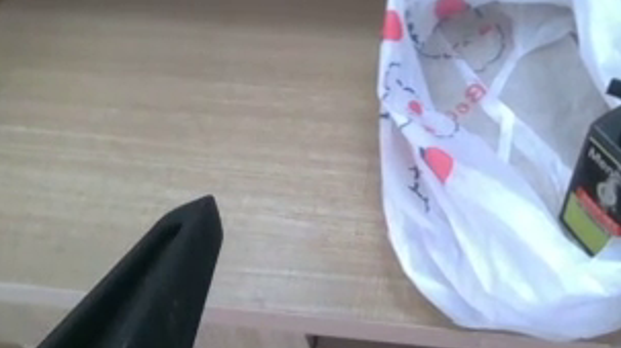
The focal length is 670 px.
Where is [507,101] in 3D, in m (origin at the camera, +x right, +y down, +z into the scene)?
(0.153, -0.057, 0.515)

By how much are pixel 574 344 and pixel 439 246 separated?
4.19 inches

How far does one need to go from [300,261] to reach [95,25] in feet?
0.98

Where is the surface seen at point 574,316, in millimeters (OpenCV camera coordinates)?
(141, 76, 338)

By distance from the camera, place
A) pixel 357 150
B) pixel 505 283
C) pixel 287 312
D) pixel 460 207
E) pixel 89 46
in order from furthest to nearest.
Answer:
1. pixel 89 46
2. pixel 357 150
3. pixel 287 312
4. pixel 460 207
5. pixel 505 283

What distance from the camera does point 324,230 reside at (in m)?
0.46

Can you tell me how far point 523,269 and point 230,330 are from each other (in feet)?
0.76

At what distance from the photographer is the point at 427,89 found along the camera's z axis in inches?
19.54

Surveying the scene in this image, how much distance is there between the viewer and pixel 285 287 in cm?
43.6

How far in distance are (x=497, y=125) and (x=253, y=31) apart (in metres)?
0.22

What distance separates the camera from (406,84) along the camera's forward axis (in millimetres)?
471

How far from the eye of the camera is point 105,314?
0.336 ft

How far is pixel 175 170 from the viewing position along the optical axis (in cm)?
50.5

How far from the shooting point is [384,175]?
439 mm

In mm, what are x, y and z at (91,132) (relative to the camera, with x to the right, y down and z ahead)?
(-160, -29, 538)

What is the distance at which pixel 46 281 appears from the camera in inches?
18.14

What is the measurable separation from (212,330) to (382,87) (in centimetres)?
21.1

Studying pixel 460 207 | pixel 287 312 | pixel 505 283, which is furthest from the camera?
pixel 287 312

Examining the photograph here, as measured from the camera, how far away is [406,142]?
43.9 centimetres

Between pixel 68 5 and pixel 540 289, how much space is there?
19.14 inches

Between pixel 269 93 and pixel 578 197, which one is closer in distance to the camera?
pixel 578 197

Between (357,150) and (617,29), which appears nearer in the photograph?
(617,29)

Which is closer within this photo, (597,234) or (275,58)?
(597,234)
